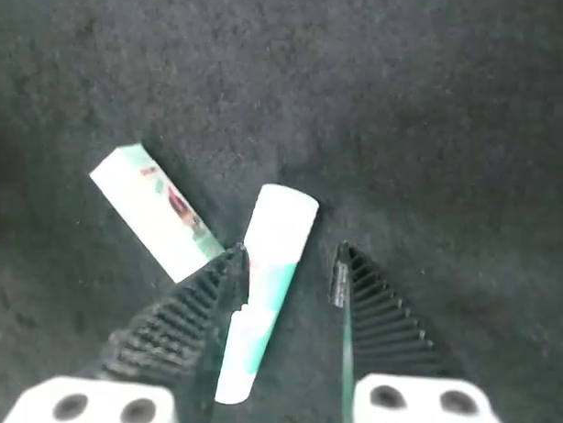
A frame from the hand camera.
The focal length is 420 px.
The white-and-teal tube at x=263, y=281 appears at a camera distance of 0.141 metres.
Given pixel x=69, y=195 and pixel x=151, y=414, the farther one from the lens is pixel x=69, y=195.
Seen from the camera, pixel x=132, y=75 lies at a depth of 0.152 metres.
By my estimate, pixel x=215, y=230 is 0.160 metres from the camera.
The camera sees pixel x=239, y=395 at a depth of 0.149 metres.
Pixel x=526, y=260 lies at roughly 0.142 metres from the camera.
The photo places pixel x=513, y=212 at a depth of 0.139 metres.
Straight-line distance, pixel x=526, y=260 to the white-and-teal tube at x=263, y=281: 0.089 metres.
